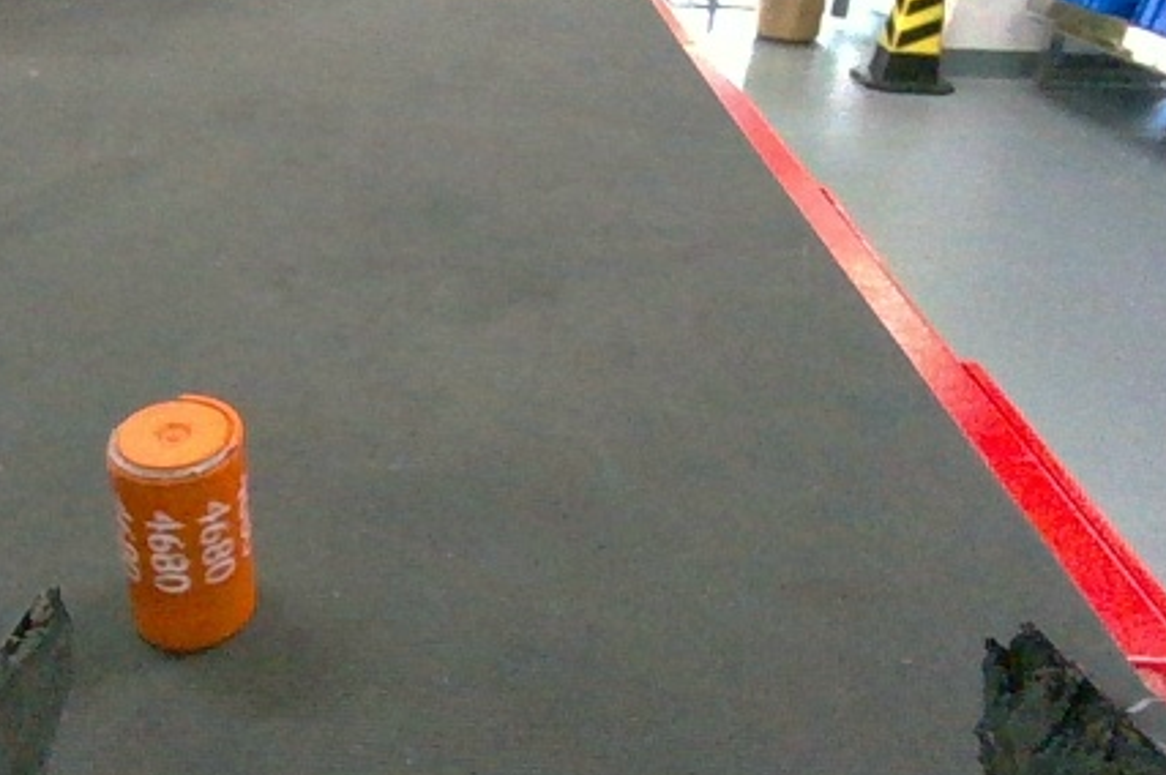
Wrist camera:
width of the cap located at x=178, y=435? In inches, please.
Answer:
1.5 in.
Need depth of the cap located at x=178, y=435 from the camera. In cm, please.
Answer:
35.2 cm.
